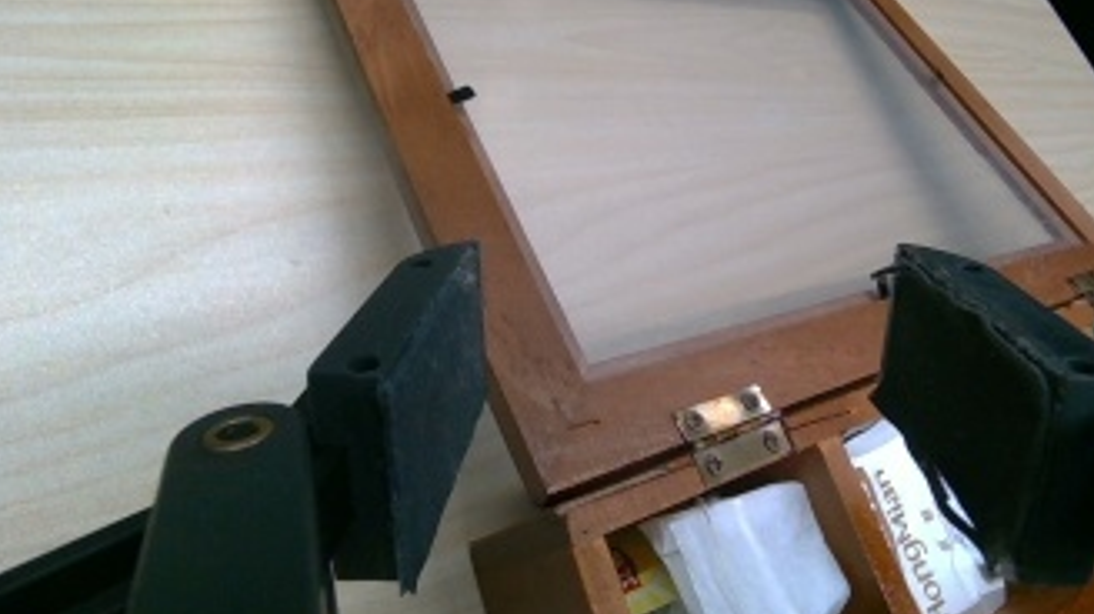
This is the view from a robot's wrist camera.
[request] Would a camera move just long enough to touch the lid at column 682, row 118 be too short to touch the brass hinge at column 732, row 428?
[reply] no
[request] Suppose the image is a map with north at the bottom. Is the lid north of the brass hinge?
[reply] no
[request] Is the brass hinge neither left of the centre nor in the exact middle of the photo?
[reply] yes
